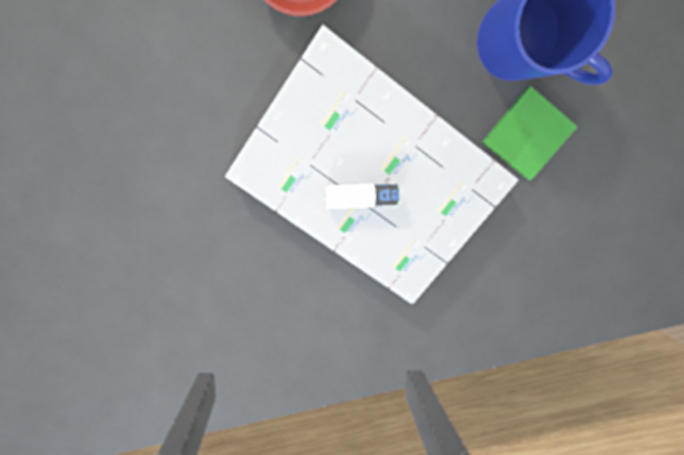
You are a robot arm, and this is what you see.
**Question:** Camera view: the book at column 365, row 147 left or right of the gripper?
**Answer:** right

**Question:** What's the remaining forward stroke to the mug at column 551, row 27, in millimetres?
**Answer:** approx. 340 mm

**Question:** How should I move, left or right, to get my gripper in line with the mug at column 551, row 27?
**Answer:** right

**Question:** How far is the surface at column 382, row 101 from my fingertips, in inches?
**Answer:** approx. 13.3 in

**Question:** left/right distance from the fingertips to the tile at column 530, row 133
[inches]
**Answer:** right 8.9 in

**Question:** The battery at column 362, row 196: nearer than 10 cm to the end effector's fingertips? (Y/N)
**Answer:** N

